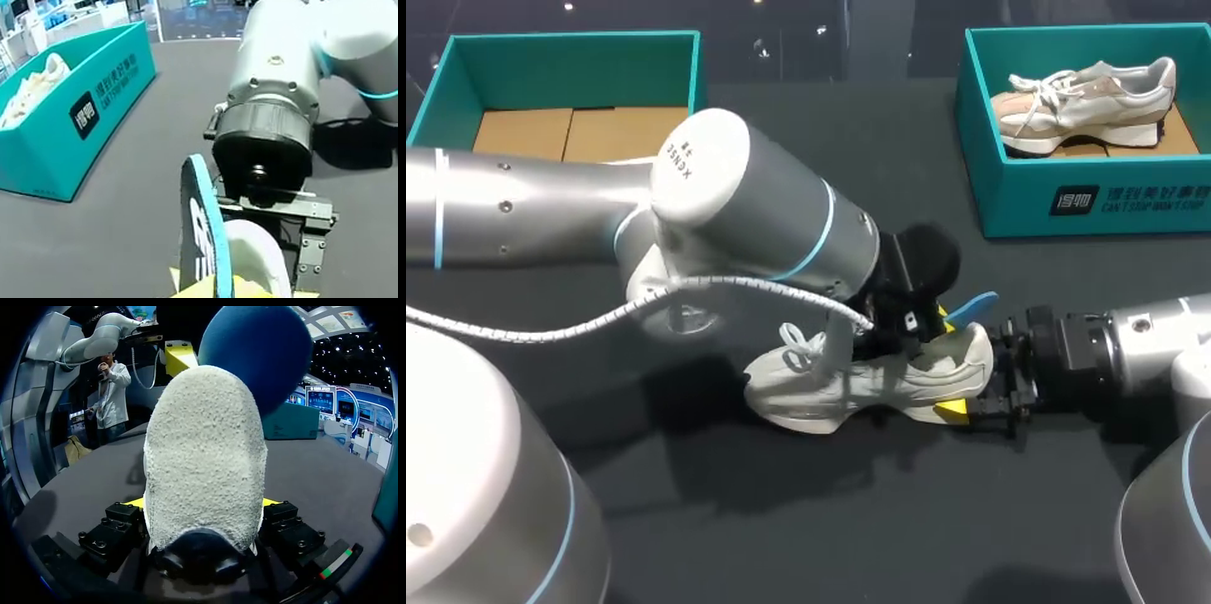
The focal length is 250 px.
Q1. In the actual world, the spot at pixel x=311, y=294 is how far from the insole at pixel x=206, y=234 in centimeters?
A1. 10.5 cm

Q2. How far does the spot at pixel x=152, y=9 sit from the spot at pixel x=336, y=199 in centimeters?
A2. 580.6 cm

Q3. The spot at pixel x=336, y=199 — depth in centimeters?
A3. 26.5 cm

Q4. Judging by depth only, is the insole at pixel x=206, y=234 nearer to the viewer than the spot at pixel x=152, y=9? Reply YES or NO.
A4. YES

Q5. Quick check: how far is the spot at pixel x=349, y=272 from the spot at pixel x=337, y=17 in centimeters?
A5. 26.6 cm

